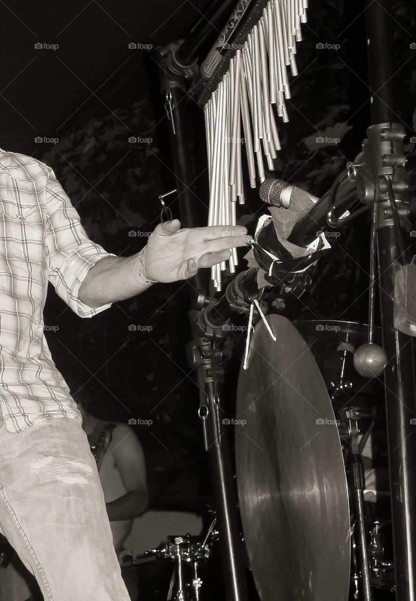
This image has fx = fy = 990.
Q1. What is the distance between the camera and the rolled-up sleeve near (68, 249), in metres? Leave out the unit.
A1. 1.924

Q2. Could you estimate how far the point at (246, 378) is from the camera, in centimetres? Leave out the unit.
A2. 241.3

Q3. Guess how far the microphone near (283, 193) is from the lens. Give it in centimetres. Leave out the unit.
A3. 177.7

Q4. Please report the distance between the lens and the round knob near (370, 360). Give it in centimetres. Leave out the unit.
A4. 175.3

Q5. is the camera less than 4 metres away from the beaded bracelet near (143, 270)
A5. yes

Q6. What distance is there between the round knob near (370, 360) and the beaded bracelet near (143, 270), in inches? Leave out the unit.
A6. 17.0

